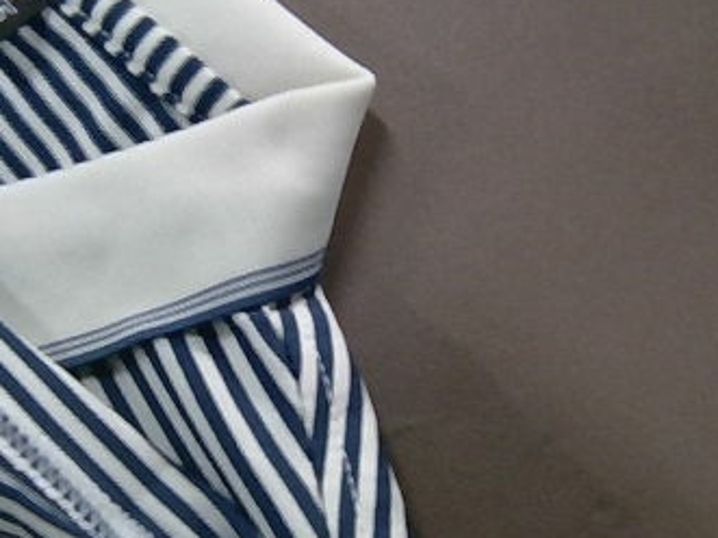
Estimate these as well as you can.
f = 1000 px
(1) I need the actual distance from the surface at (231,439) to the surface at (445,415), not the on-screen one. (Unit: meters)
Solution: 0.042 meters
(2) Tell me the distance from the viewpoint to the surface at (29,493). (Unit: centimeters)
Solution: 17.2 centimeters
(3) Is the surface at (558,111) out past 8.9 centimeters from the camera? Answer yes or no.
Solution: yes
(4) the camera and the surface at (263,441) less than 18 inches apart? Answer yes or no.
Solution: yes
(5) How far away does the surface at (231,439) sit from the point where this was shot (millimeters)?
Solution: 188 millimeters
